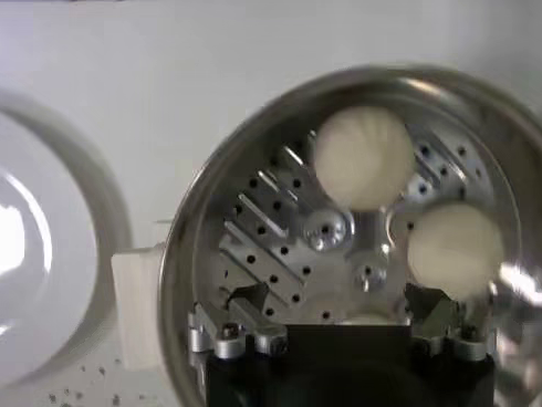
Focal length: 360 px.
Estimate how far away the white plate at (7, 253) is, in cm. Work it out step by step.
Physical span ≈ 26.9 cm
Opposite edges: (29, 132), (29, 372)
Apparent span = 372 - 132 = 240 px
Distance = focal length × physical span / apparent span = 360 × 26.9 / 240 = 40.4 cm
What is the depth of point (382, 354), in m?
0.148
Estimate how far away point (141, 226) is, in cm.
41.2
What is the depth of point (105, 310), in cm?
42.1
